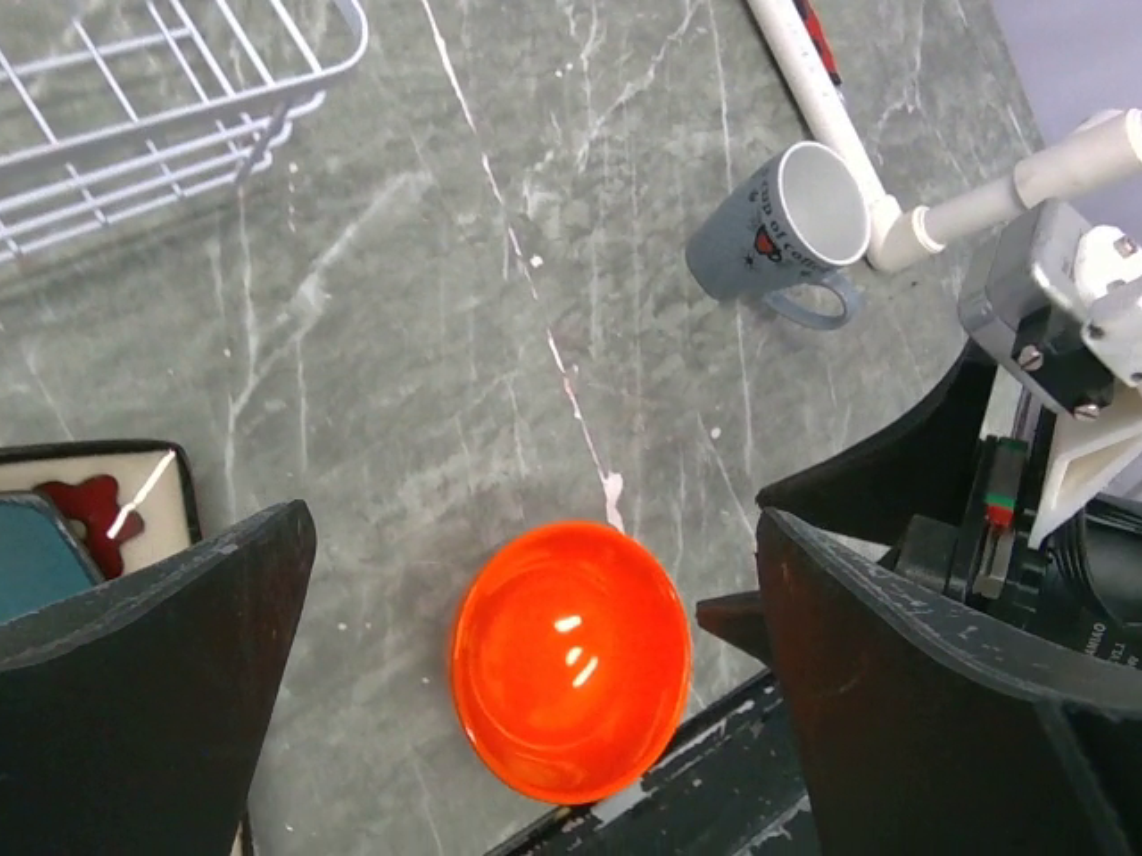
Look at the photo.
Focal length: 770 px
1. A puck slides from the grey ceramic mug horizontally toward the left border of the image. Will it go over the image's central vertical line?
Yes.
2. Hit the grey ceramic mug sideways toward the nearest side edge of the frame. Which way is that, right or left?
Right.
